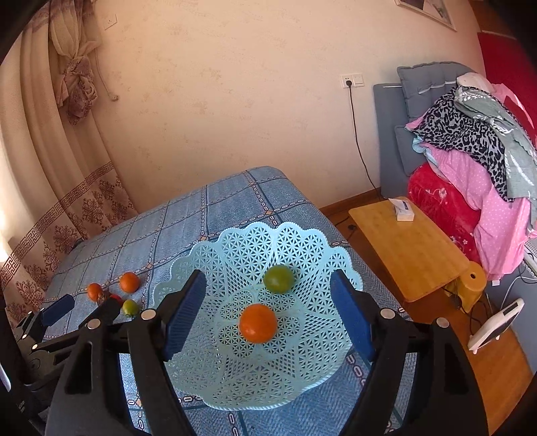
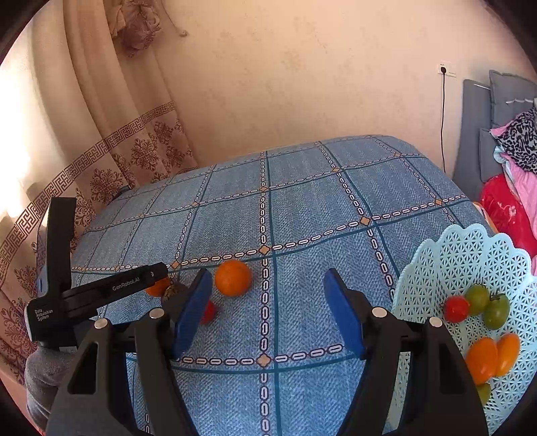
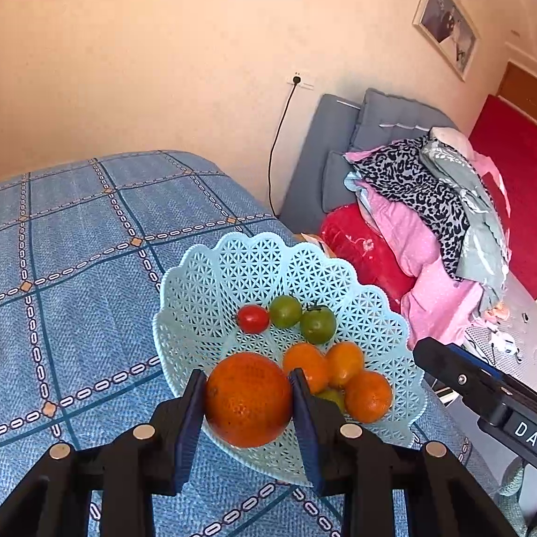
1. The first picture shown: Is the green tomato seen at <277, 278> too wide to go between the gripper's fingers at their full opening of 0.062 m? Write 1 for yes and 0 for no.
0
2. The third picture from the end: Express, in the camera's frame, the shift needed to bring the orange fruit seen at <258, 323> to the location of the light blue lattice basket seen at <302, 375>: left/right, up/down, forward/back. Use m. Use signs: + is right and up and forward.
0.036, -0.027, -0.049
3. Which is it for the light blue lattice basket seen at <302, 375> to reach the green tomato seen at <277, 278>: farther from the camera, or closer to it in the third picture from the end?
farther
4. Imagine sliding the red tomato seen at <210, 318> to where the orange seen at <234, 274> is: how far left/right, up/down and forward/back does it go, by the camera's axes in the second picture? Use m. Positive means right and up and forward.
0.026, 0.047, 0.010
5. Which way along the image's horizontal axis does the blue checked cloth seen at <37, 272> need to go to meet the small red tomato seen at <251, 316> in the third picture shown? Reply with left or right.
right
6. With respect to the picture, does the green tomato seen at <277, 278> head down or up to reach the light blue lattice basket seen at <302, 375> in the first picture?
down
